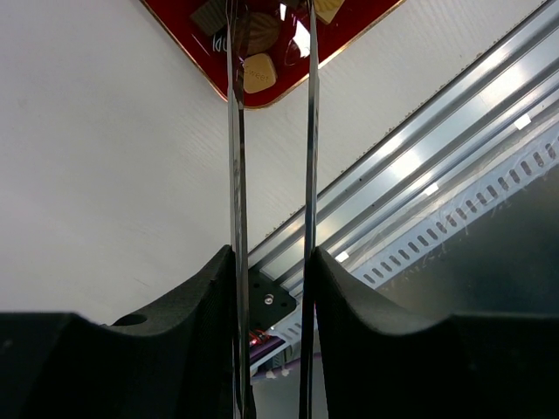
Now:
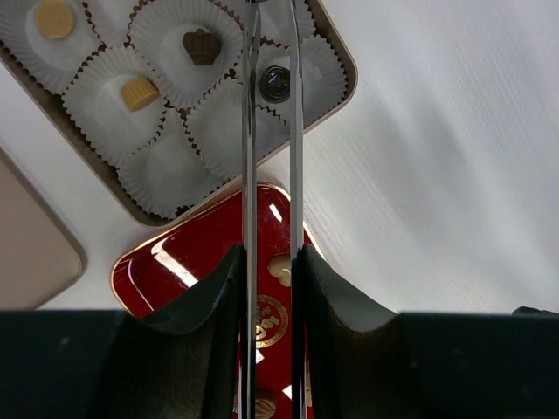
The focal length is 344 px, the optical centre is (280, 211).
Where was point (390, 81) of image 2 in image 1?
out of view
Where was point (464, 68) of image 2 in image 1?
out of view
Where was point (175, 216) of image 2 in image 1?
out of view
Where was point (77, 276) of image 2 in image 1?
out of view
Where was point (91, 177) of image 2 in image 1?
out of view
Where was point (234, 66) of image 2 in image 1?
out of view
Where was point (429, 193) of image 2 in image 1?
out of view
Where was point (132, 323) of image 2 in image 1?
on the gripper
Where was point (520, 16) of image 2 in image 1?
out of view
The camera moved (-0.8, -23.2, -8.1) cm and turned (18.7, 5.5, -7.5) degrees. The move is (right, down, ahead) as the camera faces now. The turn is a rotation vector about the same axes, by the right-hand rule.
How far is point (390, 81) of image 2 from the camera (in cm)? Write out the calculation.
Same point in image 1: out of view, so can't triangulate
Estimated depth ~ 28.2 cm
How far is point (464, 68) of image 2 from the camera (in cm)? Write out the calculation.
Same point in image 1: out of view, so can't triangulate
Estimated depth ~ 28.5 cm
